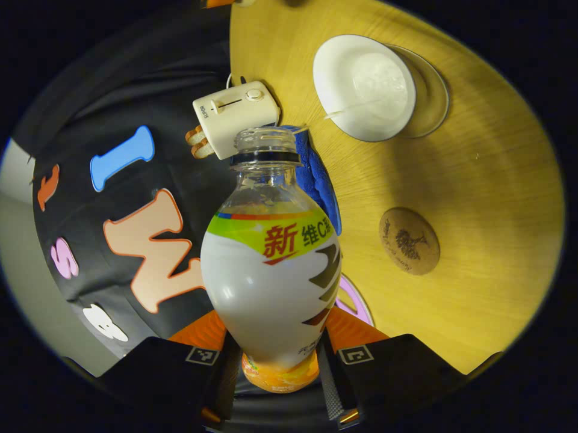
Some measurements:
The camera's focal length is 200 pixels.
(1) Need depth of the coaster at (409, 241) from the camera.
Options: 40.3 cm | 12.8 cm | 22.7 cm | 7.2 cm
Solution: 22.7 cm
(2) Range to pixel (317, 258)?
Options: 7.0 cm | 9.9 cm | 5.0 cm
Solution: 7.0 cm
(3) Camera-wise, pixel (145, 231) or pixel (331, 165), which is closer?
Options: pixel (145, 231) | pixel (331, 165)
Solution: pixel (331, 165)
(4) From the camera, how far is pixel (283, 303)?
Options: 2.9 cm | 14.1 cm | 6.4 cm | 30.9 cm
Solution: 6.4 cm
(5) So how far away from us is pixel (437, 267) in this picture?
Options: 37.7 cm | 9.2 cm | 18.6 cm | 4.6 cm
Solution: 18.6 cm
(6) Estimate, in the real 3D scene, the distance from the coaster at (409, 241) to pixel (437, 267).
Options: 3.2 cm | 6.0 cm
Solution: 6.0 cm
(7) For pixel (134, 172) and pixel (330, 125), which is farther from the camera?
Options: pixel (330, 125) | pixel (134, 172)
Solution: pixel (134, 172)
